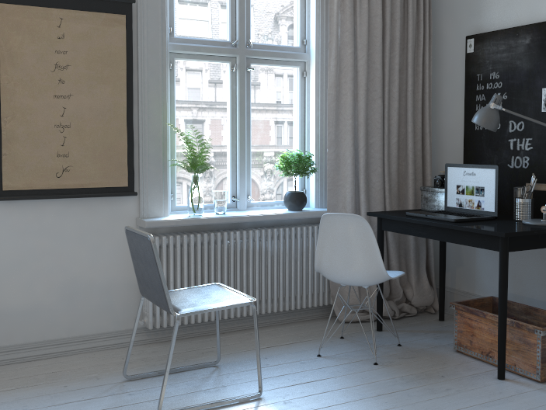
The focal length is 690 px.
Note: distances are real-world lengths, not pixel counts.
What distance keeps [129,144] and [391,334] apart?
1978 millimetres

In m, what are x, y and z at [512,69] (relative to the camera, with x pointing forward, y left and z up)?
(4.16, -1.48, 0.83)

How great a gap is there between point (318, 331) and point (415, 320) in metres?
0.72

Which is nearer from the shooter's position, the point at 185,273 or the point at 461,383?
the point at 461,383

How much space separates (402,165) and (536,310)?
55.5 inches

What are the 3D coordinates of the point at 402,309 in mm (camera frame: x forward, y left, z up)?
(4742, -895, -720)

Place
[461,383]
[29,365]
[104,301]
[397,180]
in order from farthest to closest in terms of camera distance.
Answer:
[397,180] > [104,301] > [29,365] > [461,383]

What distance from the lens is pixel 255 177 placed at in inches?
181

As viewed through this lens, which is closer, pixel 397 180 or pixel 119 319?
pixel 119 319

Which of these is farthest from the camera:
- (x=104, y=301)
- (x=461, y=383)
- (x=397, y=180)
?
(x=397, y=180)

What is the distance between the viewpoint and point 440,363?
375cm

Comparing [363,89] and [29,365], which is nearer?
[29,365]

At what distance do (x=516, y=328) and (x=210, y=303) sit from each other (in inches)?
62.5

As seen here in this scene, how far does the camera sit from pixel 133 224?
4.12 metres

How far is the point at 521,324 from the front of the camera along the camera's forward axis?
11.4ft

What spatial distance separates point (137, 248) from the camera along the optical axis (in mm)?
3263

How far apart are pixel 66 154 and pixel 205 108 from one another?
3.13 feet

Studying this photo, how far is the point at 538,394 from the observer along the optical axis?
3266 millimetres

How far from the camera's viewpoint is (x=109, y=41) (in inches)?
154

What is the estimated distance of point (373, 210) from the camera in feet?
15.1

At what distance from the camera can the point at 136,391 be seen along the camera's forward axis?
3.37 metres

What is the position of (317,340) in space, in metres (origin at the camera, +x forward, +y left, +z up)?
(4.20, -0.27, -0.82)

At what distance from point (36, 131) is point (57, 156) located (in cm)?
18
